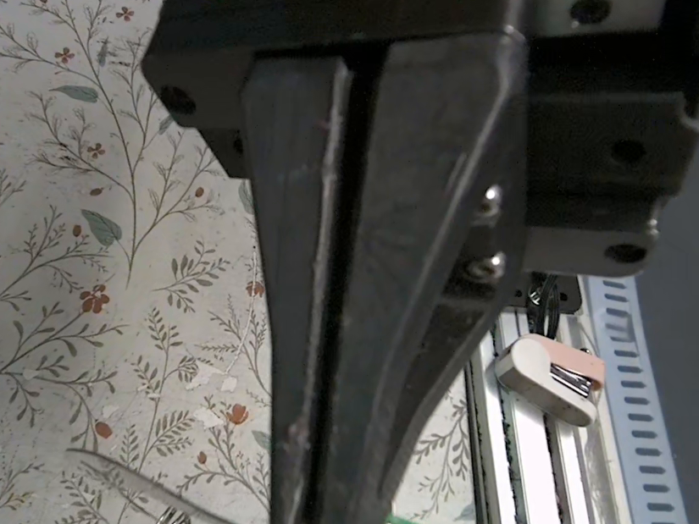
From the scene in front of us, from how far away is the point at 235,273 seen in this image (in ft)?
1.257

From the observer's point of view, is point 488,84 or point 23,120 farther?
point 23,120

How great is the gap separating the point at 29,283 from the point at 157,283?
0.080 meters

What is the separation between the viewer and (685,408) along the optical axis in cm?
42.4

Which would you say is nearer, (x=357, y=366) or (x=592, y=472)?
(x=357, y=366)

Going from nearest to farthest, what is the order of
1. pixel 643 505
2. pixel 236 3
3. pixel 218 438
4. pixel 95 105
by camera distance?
pixel 236 3 < pixel 218 438 < pixel 643 505 < pixel 95 105

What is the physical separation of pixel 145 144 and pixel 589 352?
34.6cm

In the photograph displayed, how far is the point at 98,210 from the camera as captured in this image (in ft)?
1.241

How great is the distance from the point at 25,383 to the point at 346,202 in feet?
0.990

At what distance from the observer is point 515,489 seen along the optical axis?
1.224ft

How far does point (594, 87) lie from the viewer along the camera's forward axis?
0.105 meters

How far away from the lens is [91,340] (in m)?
0.339

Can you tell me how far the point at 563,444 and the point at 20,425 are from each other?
34.1 centimetres

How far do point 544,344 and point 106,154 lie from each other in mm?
327

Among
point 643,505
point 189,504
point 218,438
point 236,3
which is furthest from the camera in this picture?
point 643,505

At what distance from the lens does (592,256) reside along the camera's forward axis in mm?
130

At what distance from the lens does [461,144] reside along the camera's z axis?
0.091 metres

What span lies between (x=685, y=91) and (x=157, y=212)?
0.344 meters

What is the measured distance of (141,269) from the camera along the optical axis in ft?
1.203

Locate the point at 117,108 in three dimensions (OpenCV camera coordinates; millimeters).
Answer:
(-175, -107, 417)

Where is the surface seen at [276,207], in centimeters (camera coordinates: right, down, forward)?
(-1.3, -0.9, 9.8)

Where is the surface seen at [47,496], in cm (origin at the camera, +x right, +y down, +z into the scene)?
(-16.9, 12.3, 29.5)
